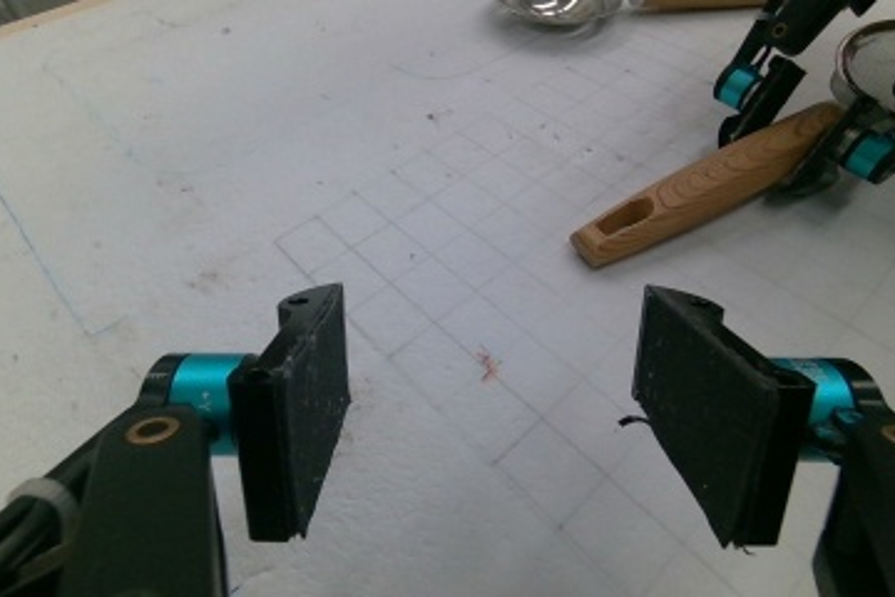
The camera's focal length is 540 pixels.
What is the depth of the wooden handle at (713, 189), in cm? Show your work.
Physical size ≈ 2.1 cm
Edge pixels: (698, 160), (725, 211)
Size in pixels = √((725 − 698)² + (211 − 160)²) = 58 px
Distance from the camera = focal length × physical size / size in pixels = 540 × 2.1 / 58 = 19.6 cm
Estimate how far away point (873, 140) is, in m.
0.188
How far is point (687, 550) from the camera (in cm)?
13.6
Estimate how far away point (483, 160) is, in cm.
23.4
